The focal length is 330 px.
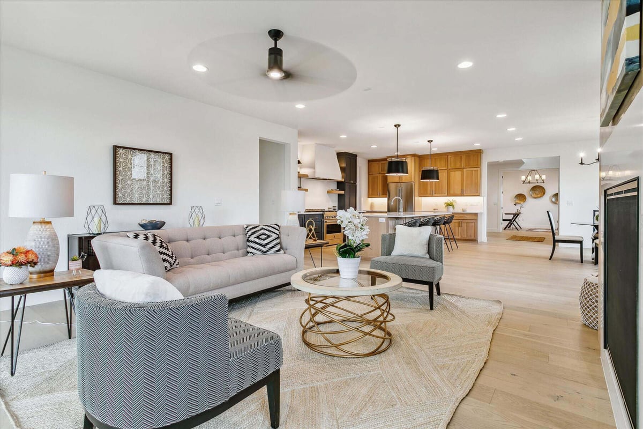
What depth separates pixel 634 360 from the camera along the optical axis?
3.92 ft

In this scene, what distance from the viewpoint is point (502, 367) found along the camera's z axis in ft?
6.89

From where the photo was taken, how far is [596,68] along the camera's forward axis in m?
3.61

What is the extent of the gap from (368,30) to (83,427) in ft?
10.7

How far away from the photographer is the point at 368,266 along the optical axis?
18.2 feet

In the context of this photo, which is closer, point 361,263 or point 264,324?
point 264,324

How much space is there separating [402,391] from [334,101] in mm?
3973

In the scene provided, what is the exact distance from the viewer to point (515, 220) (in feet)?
44.7

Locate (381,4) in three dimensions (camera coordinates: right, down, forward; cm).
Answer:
(46, -159, 247)

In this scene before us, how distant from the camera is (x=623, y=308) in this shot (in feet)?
4.65

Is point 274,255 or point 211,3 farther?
point 274,255

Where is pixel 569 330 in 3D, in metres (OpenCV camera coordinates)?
(2.06, 0.96, 2.70)

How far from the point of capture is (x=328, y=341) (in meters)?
2.41

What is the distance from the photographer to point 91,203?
375cm

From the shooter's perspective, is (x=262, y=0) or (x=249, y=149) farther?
(x=249, y=149)

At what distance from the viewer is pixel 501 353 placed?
230 cm

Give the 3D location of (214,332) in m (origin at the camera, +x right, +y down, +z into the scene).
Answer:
(-0.42, 0.46, 1.27)

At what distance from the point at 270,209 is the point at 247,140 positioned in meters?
2.09

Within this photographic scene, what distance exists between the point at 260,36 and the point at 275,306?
2564 millimetres

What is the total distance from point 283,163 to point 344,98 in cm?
236

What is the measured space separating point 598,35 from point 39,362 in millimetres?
5100

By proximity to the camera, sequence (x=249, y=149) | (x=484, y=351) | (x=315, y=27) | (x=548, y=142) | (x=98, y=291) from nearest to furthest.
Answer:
1. (x=98, y=291)
2. (x=484, y=351)
3. (x=315, y=27)
4. (x=249, y=149)
5. (x=548, y=142)

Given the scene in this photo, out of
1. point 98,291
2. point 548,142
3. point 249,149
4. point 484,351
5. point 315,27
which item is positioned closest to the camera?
point 98,291
